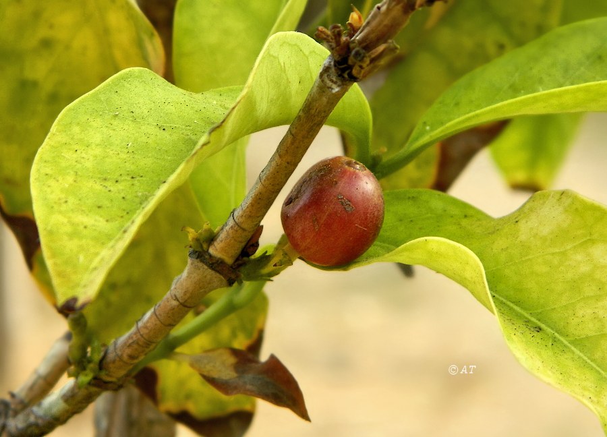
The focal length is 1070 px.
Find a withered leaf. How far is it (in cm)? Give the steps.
Location: (249, 377)
Opposite edges: (173, 354), (303, 397)
Size in pixels = sqrt((303 - 173)^2 + (397 - 354)^2) = 137 px
Actual size ≈ 2.1 cm
Depth = focal length * actual size / size in pixels = 1070 * 2.1 / 137 = 16.4 cm
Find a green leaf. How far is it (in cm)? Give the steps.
Location: (156, 151)
Opposite edges: (40, 221), (326, 51)
Size in pixels = sqrt((326 - 40)^2 + (221 - 51)^2) = 333 px
Actual size ≈ 3.7 cm
Depth = focal length * actual size / size in pixels = 1070 * 3.7 / 333 = 11.9 cm
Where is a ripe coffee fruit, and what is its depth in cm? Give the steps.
Location: (333, 212)
Opposite edges: (306, 260), (360, 163)
Size in pixels = sqrt((360 - 306)^2 + (260 - 163)^2) = 111 px
Actual size ≈ 1.4 cm
Depth = focal length * actual size / size in pixels = 1070 * 1.4 / 111 = 13.5 cm
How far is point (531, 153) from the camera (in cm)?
23.7
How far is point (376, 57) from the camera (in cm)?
11.1
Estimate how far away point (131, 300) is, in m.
0.191
